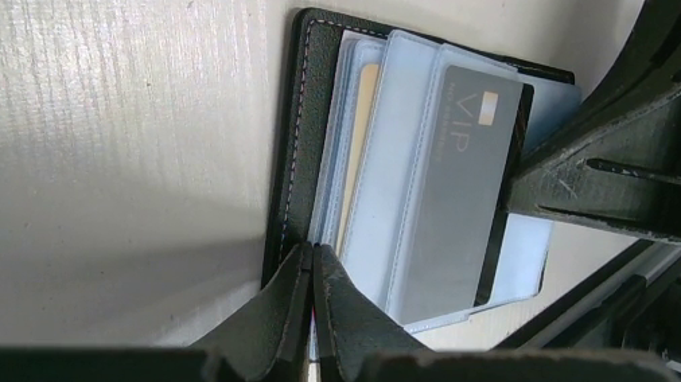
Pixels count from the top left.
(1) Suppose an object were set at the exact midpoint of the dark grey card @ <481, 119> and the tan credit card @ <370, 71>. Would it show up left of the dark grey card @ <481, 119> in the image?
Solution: Yes
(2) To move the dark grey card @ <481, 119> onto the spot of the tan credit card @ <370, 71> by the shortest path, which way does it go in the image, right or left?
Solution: Left
